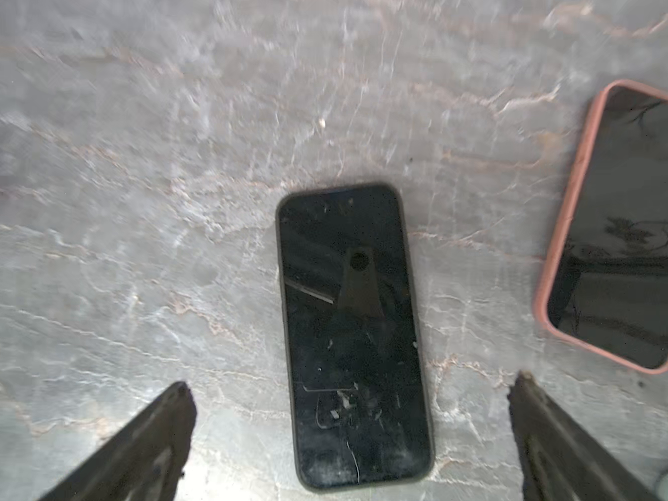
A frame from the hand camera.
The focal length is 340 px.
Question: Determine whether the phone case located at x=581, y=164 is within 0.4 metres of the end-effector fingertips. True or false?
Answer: true

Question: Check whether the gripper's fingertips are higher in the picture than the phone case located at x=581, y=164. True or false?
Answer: false

